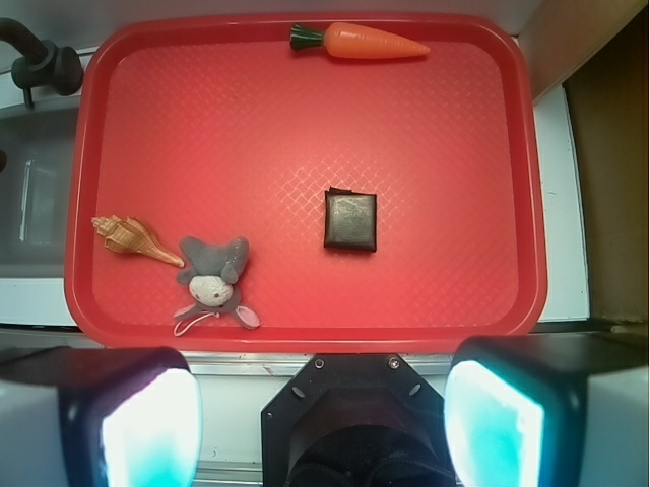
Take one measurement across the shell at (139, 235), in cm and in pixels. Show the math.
Real size ~ 2.6 cm
Edges: (135, 252), (142, 224)
Size in pixels = sqrt((142 - 135)**2 + (252 - 224)**2) = 29 px
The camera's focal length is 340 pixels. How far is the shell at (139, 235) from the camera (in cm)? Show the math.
Depth = focal length * real size / size in pixels = 340 * 2.6 / 29 = 30.5 cm
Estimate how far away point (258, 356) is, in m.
0.292
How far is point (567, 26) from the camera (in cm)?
24.5
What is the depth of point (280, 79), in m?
0.318
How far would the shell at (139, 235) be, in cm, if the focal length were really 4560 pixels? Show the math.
Depth = focal length * real size / size in pixels = 4560 * 2.6 / 29 = 408.8 cm
